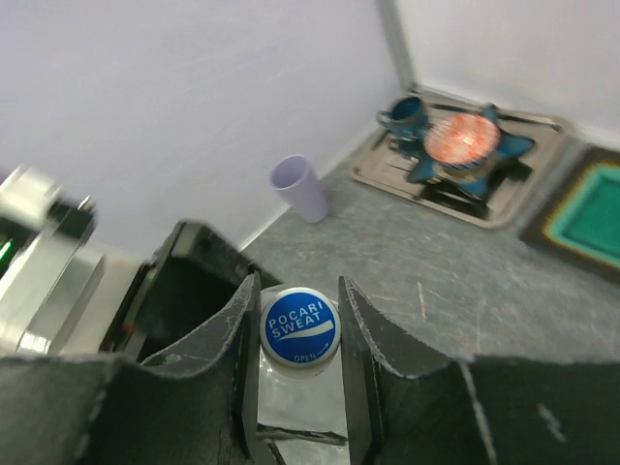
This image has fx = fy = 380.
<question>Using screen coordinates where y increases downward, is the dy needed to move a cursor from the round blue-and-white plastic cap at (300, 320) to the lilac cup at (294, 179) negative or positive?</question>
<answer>Negative.</answer>
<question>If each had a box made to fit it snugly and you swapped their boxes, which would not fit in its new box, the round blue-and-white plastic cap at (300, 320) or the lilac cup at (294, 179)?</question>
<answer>The lilac cup.</answer>
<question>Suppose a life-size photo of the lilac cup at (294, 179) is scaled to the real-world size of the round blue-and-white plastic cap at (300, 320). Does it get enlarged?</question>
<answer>No.</answer>
